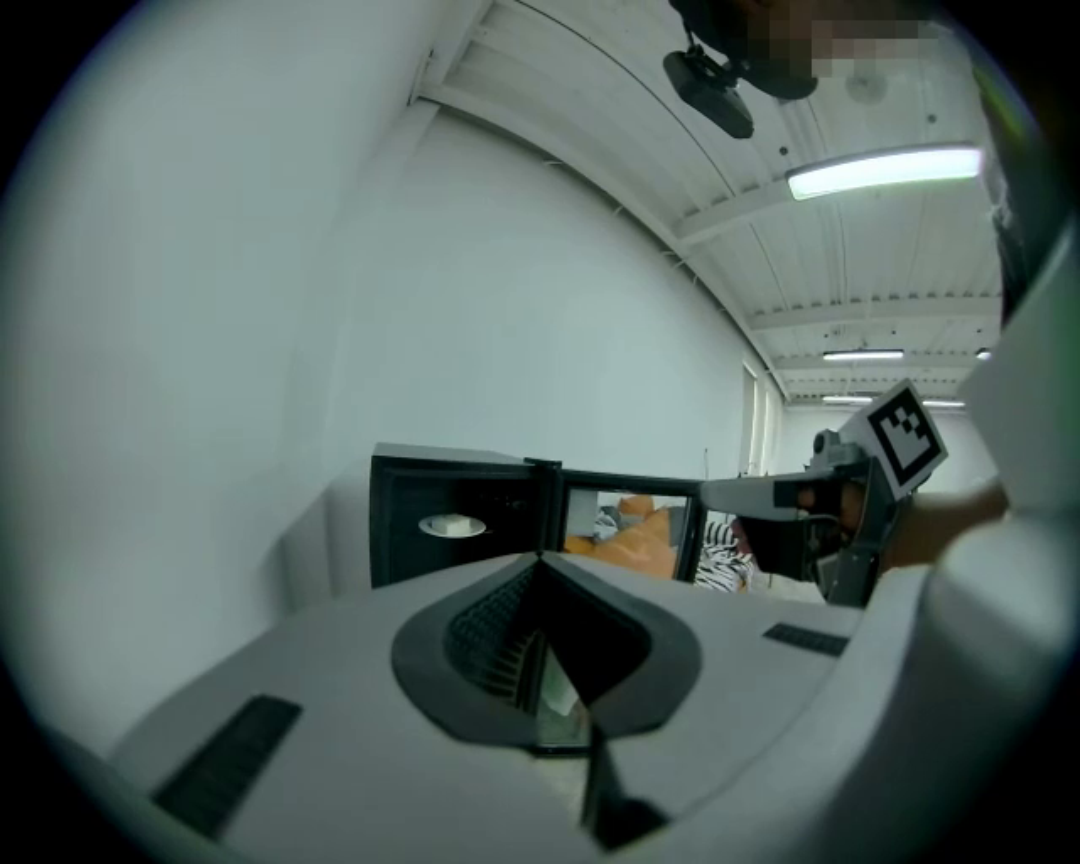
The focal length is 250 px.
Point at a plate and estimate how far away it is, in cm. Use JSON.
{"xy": [451, 530], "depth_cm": 51.5}
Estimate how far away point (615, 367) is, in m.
1.40
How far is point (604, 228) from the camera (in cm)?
138.1
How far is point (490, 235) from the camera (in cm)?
97.8
